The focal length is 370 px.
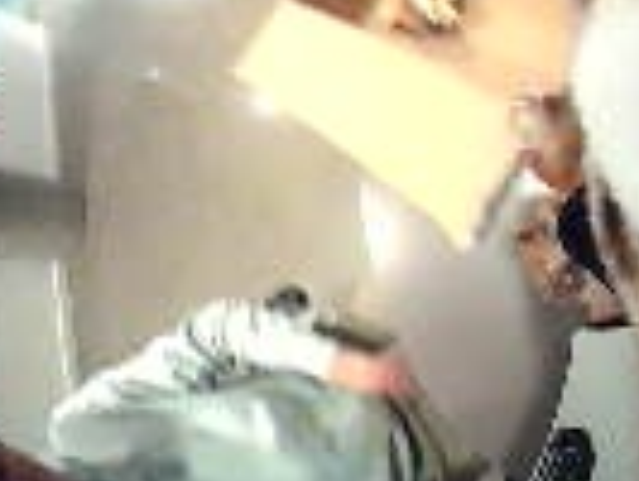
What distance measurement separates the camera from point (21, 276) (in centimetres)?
233.6

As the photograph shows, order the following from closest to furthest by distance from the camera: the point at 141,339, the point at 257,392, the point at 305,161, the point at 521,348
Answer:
the point at 521,348
the point at 257,392
the point at 305,161
the point at 141,339

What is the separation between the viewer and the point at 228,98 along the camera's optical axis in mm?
1687

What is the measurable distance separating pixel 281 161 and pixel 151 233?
0.960 meters

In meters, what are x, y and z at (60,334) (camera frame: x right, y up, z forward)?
(-1.802, -0.845, 2.448)

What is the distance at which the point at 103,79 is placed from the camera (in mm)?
2332

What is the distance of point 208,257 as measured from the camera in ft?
5.862

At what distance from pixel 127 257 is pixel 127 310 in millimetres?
324

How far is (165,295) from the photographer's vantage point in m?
1.970

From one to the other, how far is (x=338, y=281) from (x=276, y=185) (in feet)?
1.541

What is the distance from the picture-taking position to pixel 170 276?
1.942m

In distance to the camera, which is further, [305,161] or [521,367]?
[305,161]

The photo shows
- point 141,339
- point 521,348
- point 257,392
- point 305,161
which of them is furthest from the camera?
point 141,339

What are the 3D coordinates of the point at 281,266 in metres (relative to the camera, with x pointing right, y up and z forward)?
(-0.153, -0.111, 1.587)

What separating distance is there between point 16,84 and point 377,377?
3970 millimetres

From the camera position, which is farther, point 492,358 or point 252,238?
point 252,238

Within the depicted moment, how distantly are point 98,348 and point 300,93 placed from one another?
2.658 m

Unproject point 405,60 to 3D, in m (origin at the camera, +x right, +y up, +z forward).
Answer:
(0.075, 0.141, 0.279)

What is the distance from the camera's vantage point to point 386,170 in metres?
0.292

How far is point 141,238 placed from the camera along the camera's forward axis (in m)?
2.066

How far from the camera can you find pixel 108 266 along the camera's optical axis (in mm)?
2261

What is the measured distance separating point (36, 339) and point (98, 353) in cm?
50.6

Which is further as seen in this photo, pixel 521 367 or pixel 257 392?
pixel 257 392
